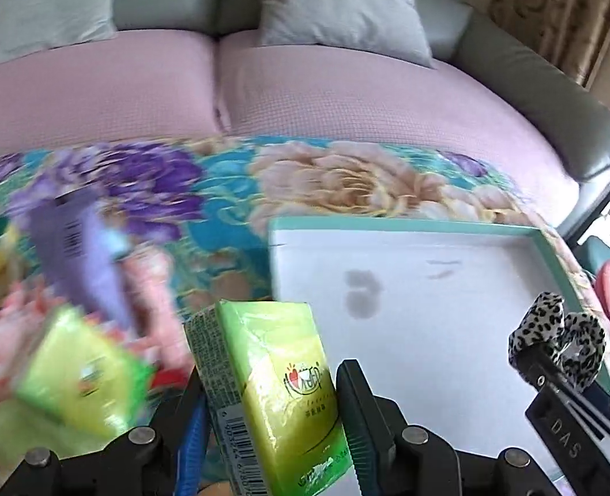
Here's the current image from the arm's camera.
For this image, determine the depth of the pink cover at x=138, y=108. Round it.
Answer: 41 cm
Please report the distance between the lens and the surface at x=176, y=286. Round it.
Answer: 24 cm
